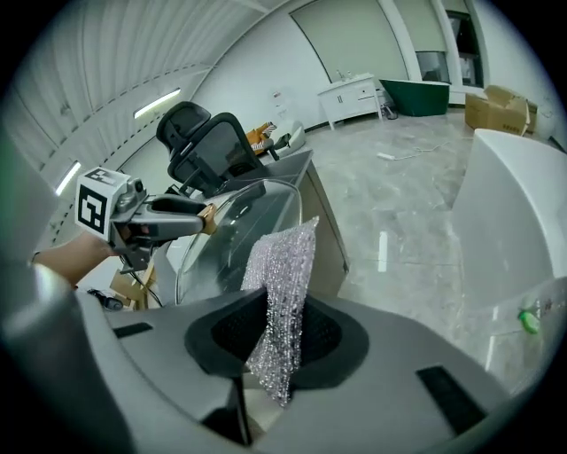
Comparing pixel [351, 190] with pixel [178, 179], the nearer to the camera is pixel [178, 179].
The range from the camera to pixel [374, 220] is 86.7 centimetres.
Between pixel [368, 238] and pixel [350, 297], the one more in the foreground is pixel [350, 297].
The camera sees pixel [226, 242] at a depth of 23.5 centimetres.
